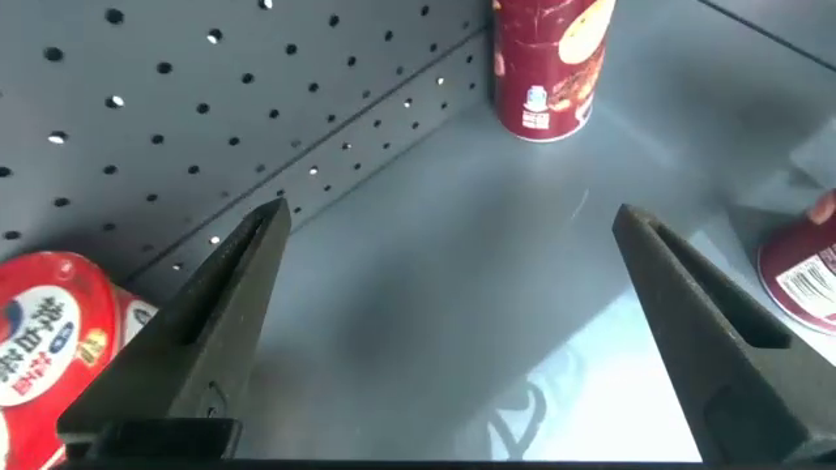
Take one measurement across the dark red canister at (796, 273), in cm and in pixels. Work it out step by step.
Physical size ≈ 5.0 cm
Opposite edges: (796, 223), (796, 320)
Size in pixels = 320 − 223 = 97 px
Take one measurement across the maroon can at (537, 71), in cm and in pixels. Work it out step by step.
Physical size ≈ 5.7 cm
Opposite edges: (495, 71), (598, 71)
Size in pixels = 598 − 495 = 103 px
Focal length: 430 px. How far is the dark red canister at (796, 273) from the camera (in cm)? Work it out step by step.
Distance = focal length × physical size ÷ size in pixels = 430 × 5.0 ÷ 97 = 22.2 cm
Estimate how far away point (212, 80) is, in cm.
18.6
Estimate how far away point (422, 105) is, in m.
0.28
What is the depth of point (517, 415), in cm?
22.2
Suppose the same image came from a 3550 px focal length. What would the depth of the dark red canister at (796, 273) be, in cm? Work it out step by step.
Distance = focal length × physical size ÷ size in pixels = 3550 × 5.0 ÷ 97 = 183.0 cm
